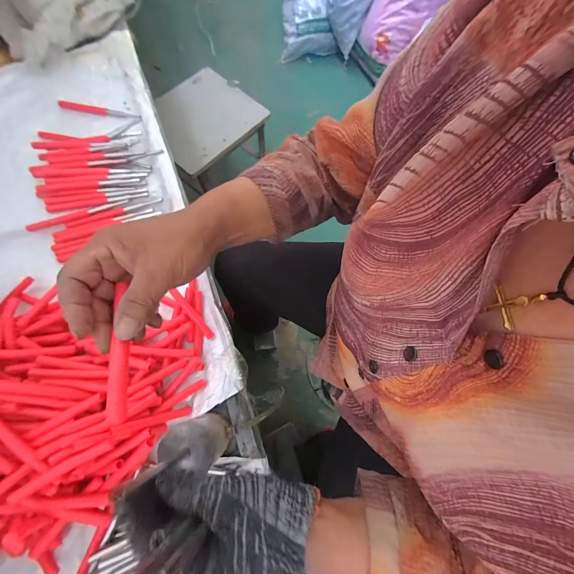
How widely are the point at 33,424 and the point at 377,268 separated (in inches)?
17.60

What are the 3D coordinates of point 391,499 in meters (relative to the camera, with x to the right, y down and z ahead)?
(0.092, 0.187, 0.240)

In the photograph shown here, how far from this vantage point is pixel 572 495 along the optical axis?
143 mm

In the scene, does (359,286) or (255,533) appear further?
(359,286)

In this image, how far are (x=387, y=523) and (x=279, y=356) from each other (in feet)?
2.419

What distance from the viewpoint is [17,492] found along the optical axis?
0.295 metres

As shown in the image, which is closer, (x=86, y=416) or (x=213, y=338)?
(x=86, y=416)

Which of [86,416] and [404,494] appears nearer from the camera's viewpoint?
[404,494]

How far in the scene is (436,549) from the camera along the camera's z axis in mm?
210

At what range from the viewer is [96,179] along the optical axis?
0.495 meters

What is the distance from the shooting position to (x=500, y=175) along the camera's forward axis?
0.525ft

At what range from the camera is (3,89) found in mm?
548

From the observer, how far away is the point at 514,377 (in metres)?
0.164

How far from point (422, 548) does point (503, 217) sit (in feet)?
0.812

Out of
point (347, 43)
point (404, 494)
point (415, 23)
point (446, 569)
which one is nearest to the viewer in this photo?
point (446, 569)

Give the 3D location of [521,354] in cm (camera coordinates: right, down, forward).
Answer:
(13.7, 3.9, 15.9)

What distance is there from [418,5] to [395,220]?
137.8 centimetres

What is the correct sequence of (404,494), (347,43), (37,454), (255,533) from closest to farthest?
(255,533)
(404,494)
(37,454)
(347,43)

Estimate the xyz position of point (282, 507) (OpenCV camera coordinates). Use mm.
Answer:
(-3, 159, 197)

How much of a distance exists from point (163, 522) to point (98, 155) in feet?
1.869

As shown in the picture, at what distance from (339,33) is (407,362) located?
1.584 meters

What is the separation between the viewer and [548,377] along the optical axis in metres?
0.147

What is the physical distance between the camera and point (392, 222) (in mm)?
226
